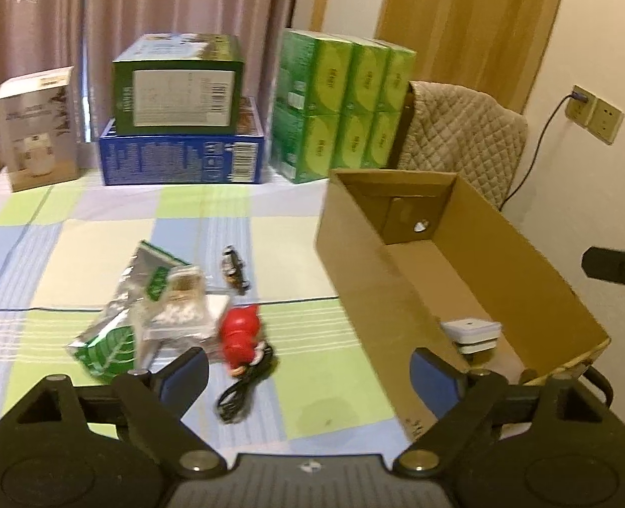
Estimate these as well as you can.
viewer distance to the point at x=70, y=247 - 45.0 centimeters
camera-nearest of the point at x=372, y=440 and the point at x=84, y=270 - The point at x=372, y=440
camera proximity the point at x=598, y=196 vs the point at x=106, y=188 - The point at x=106, y=188
sensor-to-point at x=84, y=367 distance - 32.9 centimeters
Distance (the point at x=598, y=196, the point at x=84, y=270) - 103.9 centimeters
the point at x=321, y=256 observed depth - 52.4 centimeters
